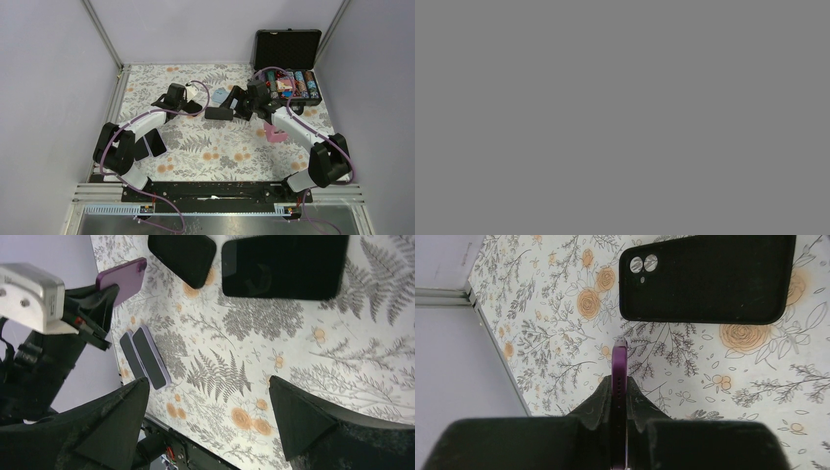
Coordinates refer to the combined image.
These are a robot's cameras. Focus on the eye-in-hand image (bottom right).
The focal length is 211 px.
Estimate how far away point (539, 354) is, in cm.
35.1
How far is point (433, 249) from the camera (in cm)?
38.0
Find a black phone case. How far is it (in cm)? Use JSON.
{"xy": [706, 278], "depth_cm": 19.0}
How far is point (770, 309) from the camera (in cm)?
16.7
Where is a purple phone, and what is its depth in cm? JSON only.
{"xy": [619, 377], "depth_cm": 10.4}
